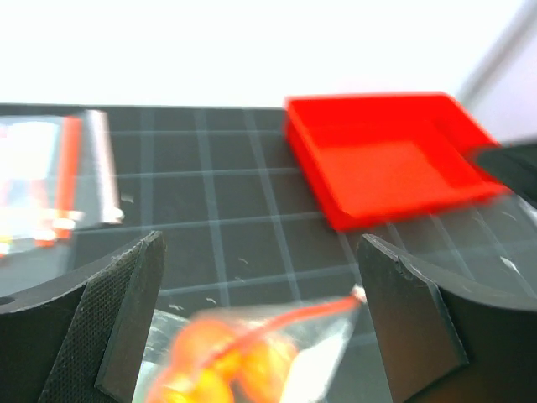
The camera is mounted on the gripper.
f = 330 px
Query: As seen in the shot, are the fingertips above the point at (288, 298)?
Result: yes
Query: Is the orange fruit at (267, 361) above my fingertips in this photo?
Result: no
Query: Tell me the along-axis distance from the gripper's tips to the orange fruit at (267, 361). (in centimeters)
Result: 2.5 centimeters
